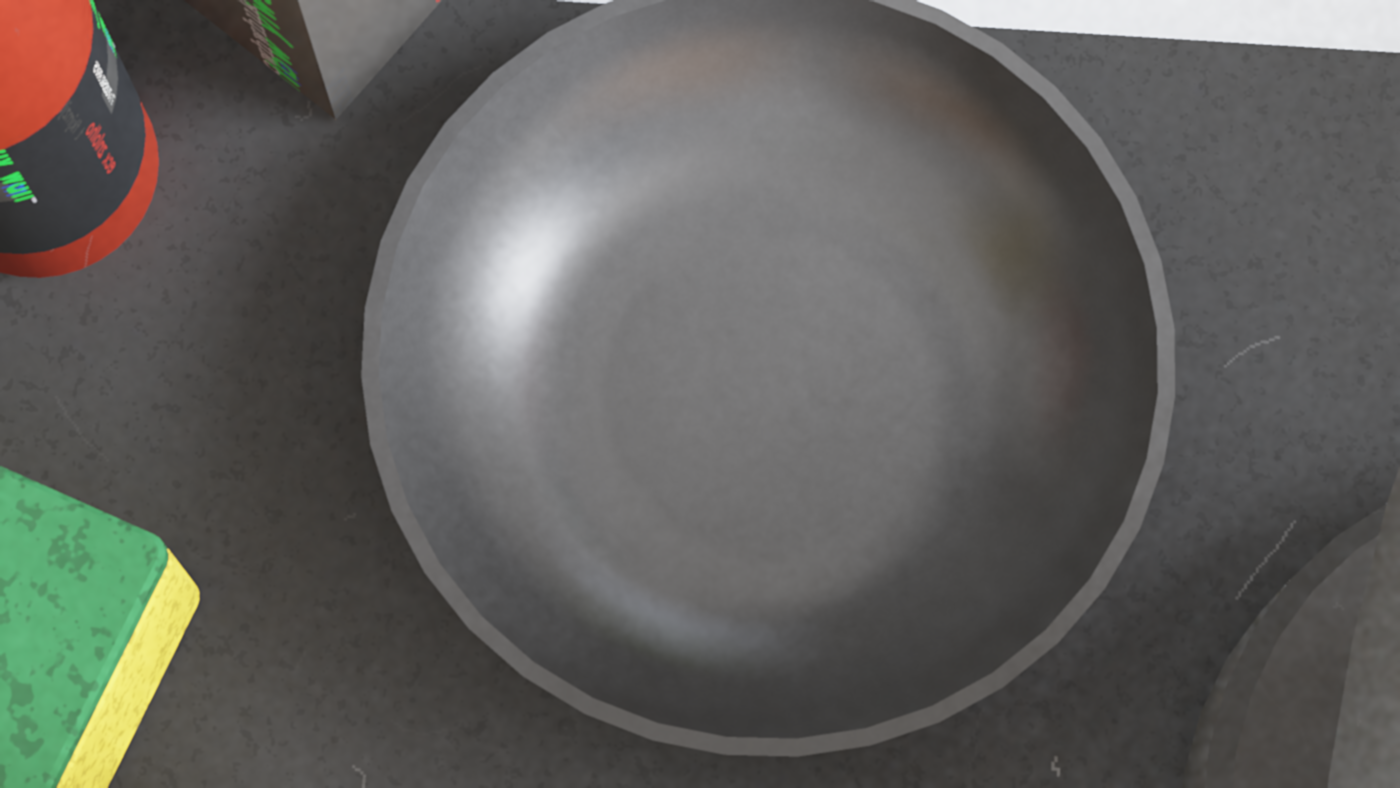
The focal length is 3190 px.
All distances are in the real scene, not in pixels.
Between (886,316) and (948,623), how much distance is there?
0.06 m

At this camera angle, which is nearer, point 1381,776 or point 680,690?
point 1381,776

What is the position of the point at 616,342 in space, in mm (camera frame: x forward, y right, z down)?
(580, -15, -9)

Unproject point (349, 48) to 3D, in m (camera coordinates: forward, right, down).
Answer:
(0.574, -0.063, -0.062)

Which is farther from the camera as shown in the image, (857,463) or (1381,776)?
(857,463)

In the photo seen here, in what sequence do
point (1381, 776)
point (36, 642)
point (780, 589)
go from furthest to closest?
point (780, 589) > point (36, 642) > point (1381, 776)

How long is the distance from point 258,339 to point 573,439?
6.1cm

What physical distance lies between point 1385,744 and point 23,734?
8.77 inches

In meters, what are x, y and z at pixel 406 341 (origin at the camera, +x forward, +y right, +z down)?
(0.560, -0.052, -0.009)

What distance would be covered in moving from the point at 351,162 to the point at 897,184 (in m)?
0.10

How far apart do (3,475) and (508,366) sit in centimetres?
9.3

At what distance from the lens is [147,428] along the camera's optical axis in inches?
22.84

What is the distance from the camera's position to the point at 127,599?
1.740 feet

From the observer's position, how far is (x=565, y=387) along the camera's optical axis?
578mm

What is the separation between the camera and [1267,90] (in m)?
0.60

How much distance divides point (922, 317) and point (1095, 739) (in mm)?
82

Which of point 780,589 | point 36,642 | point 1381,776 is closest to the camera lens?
point 1381,776

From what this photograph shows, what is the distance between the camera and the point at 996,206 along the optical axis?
0.58 metres

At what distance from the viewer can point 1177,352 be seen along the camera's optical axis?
0.58 metres

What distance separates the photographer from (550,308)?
0.58 m

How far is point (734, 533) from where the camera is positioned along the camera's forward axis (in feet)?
1.88

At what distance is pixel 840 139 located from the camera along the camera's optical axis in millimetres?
585
